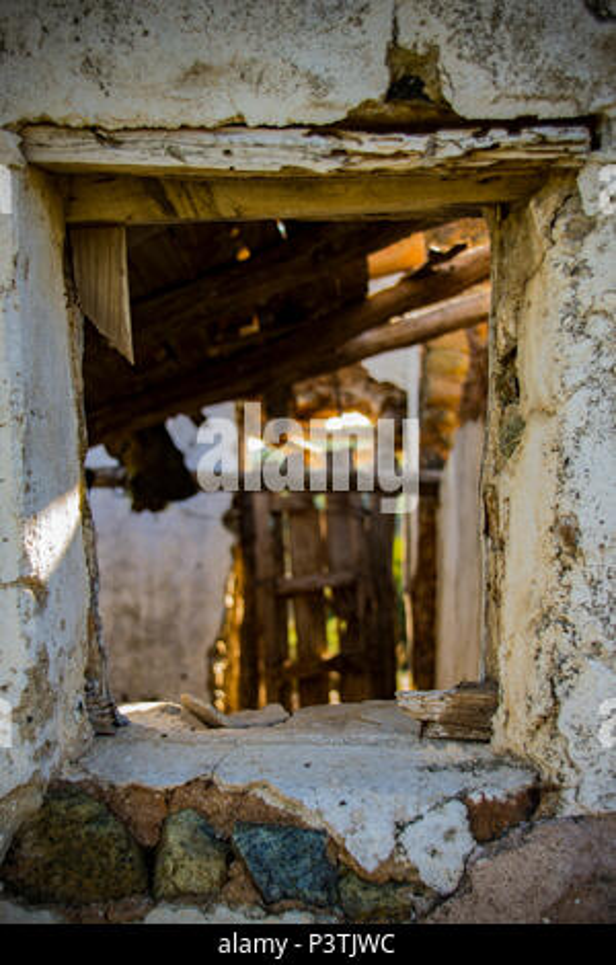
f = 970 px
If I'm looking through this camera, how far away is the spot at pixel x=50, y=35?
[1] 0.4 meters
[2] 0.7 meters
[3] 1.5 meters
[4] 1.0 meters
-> 3
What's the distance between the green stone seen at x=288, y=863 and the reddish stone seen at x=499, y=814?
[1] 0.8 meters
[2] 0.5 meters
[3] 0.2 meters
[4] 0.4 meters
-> 4
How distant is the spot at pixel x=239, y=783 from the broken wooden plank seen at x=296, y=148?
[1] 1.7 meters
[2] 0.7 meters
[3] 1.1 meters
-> 3
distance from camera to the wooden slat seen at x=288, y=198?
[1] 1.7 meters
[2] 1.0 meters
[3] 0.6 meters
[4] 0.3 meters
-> 1
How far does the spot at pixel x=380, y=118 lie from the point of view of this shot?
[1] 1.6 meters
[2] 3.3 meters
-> 1
